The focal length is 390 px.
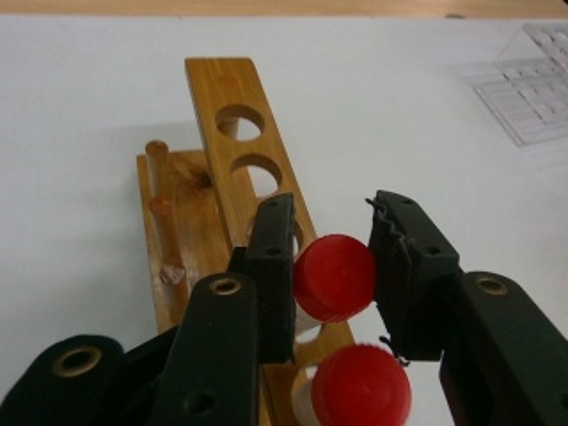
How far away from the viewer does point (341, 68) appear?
13.81 inches

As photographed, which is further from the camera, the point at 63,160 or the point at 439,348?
the point at 63,160

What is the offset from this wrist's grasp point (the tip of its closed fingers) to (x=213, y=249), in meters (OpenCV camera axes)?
(-0.053, 0.013, 0.108)

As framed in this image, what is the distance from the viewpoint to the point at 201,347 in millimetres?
58

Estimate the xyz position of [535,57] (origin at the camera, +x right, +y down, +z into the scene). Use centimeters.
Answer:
(25.2, -15.6, 37.5)

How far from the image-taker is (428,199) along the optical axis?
29.2 centimetres

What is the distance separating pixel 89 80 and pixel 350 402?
0.29 meters

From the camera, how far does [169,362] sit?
5.4 centimetres

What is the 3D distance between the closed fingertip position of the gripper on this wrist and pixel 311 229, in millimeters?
42

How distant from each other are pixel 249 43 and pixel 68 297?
25.1cm

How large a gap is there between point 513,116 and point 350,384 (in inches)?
15.11

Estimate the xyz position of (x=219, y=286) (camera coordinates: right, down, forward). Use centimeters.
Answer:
(-1.2, 1.4, 7.3)

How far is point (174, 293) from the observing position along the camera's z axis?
0.578 feet

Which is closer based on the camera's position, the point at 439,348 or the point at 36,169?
the point at 439,348

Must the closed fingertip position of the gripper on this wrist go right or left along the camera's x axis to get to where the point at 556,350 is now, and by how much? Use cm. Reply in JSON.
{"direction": "right", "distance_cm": 2.6}

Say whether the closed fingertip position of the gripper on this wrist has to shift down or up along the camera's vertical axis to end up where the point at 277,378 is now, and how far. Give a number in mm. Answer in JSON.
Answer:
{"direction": "down", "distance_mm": 47}

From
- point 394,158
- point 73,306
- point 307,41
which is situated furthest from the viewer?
point 307,41

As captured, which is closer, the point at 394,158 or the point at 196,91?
the point at 196,91

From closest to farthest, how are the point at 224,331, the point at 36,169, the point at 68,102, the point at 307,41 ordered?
the point at 224,331
the point at 36,169
the point at 68,102
the point at 307,41

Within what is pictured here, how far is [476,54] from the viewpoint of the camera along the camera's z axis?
1.356 feet

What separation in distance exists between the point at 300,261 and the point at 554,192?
33.2 cm

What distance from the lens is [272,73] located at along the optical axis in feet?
1.07

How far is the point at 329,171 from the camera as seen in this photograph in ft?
0.94

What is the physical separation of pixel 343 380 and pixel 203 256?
15.6 cm

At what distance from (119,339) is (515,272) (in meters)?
0.27

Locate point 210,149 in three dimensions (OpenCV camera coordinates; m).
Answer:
(-0.032, -0.027, 0.168)

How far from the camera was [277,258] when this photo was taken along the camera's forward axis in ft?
0.25
